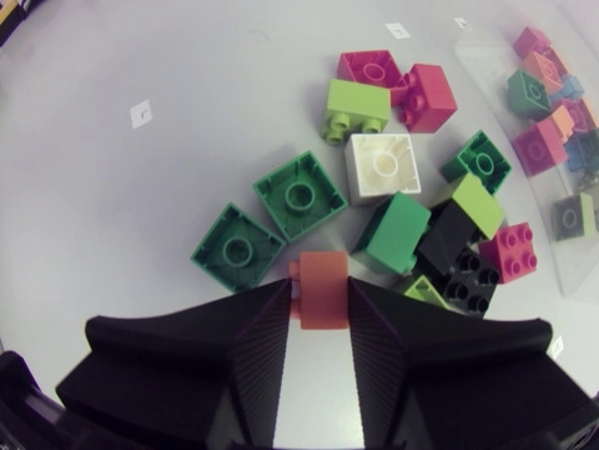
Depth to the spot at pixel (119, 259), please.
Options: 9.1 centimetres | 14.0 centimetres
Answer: 14.0 centimetres
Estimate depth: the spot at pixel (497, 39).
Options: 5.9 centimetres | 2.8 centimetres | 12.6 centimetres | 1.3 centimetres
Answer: 12.6 centimetres
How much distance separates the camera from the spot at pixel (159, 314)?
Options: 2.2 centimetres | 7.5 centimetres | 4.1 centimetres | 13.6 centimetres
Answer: 13.6 centimetres
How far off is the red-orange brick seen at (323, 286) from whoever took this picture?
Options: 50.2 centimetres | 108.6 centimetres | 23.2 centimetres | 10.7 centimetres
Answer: 10.7 centimetres
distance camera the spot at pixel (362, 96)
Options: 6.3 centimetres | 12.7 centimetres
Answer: 12.7 centimetres
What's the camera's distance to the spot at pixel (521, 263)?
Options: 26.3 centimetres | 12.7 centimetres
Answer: 12.7 centimetres
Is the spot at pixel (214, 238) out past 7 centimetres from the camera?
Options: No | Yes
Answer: Yes
